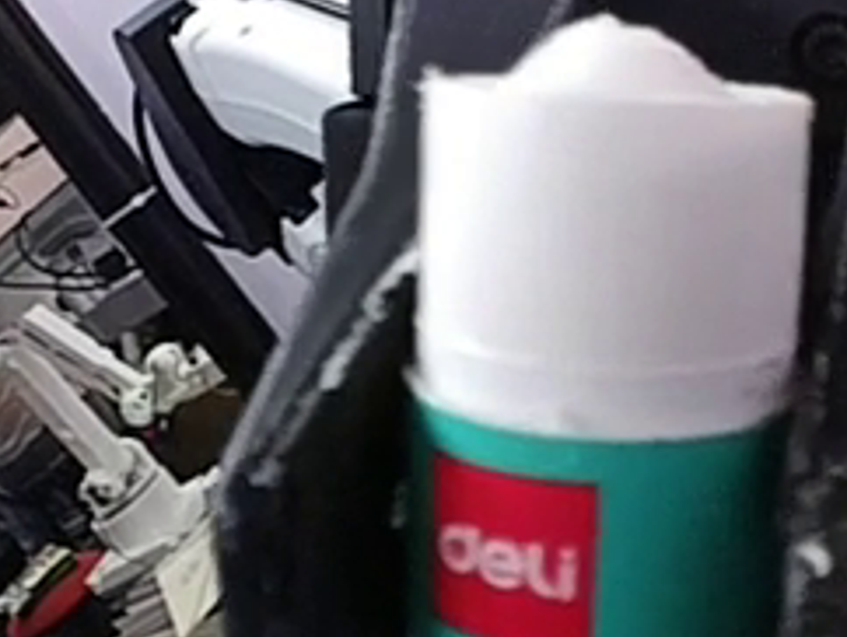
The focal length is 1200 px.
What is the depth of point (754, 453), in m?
0.061
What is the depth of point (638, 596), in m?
0.061
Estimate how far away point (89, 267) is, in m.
0.916
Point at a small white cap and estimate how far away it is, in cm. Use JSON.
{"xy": [610, 194], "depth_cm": 5.7}
